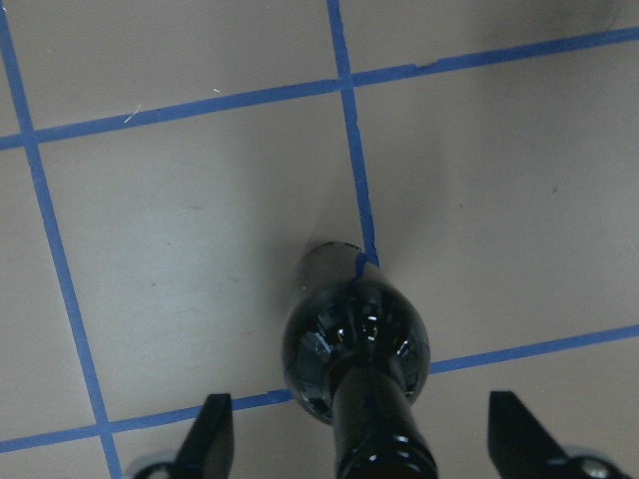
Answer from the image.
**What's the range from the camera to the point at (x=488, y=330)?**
About 386 millimetres

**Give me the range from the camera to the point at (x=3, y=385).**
About 376 millimetres

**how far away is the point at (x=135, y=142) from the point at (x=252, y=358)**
About 194 millimetres

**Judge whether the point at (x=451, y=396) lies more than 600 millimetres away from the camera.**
No

